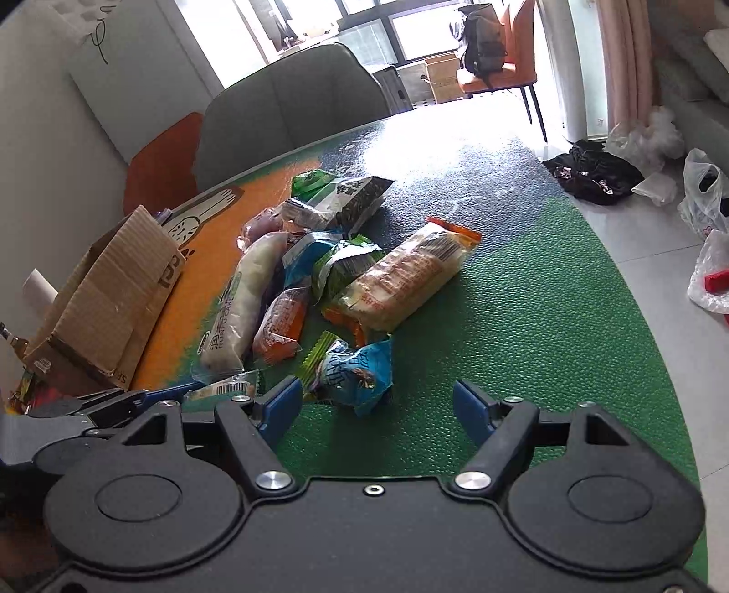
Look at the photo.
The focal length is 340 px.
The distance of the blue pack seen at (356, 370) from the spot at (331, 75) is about 0.644 metres.
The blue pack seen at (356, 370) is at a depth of 0.164 metres.
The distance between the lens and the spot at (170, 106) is 0.812 metres.
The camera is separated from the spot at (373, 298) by 0.198 metres.
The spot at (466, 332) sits 0.187 metres from the camera.
